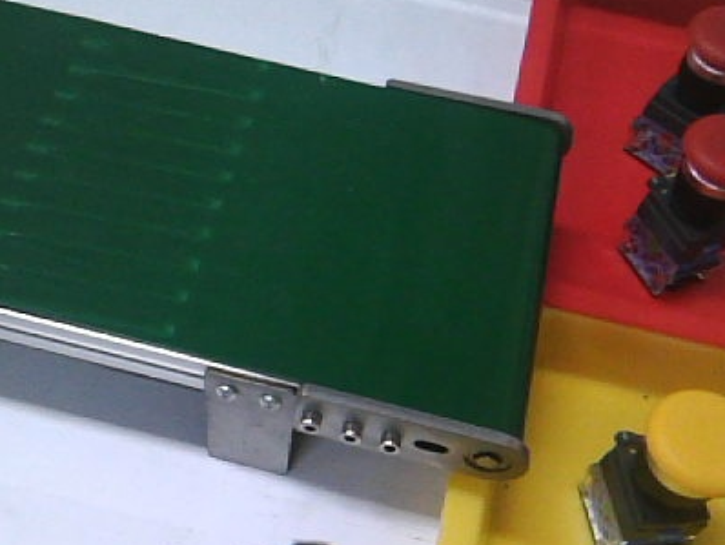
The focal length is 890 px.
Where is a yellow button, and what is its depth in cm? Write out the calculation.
Pixel: (707, 451)
Opposite edges: (698, 390), (711, 497)
Size in the image = √((711 - 698)² + (497 - 390)²) = 108 px
True size ≈ 3.6 cm
Depth = focal length × true size / size in the image = 890 × 3.6 / 108 = 29.7 cm
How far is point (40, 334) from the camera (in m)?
0.31
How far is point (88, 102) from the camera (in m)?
0.36
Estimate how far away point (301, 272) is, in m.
0.33
